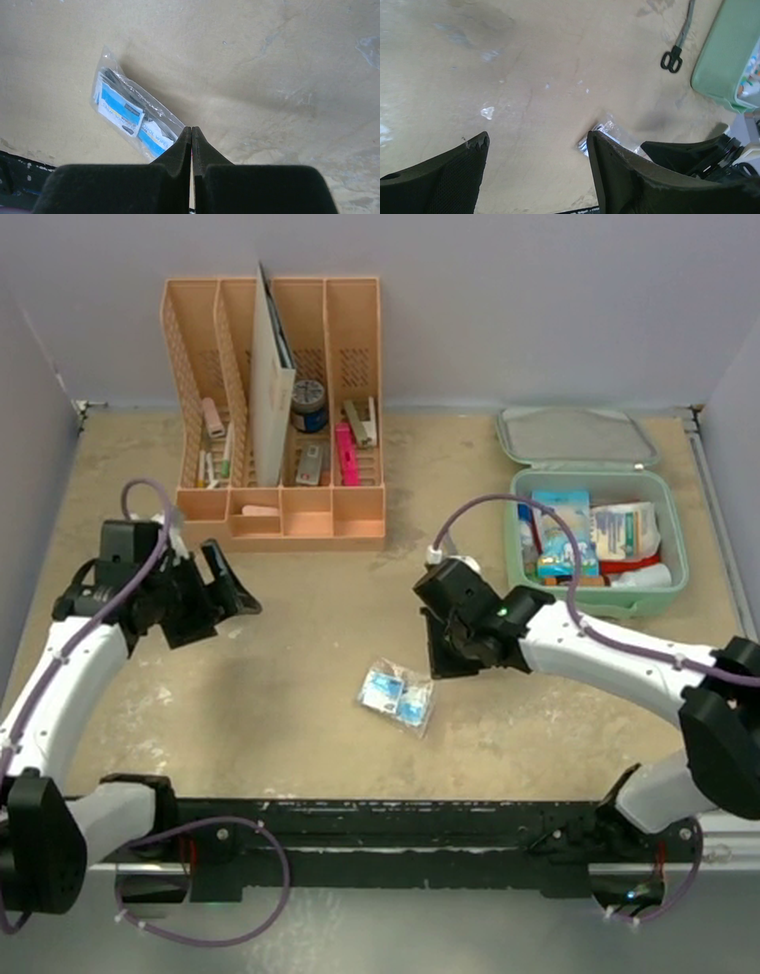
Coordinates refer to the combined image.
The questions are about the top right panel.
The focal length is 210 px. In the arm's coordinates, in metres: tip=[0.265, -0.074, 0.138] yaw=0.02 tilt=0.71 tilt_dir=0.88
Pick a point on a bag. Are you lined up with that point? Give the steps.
Bag: pixel (610, 129)
Going straight down, the gripper lands at: (493, 91)
Offset right in the image: about 0.195 m
Offset up in the image: about -0.096 m
Image right, in the arm's axes = (cos(yaw), sin(yaw)) = (cos(0.02), sin(0.02)) = (1.000, 0.020)
Image up, in the arm's axes = (-sin(yaw), cos(yaw)) = (-0.020, 1.000)
Move = offset right * image right + offset up * image up = 0.195 * (1.000, 0.020) + (-0.096) * (-0.020, 1.000) = (0.197, -0.092) m
New position = tip + move = (0.265, -0.074) + (0.197, -0.092) = (0.462, -0.166) m
Distance to move = sqrt(0.197^2 + (-0.092)^2) = 0.217 m
Lined up (within 0.02 m)? 0.217 >= 0.02, so no
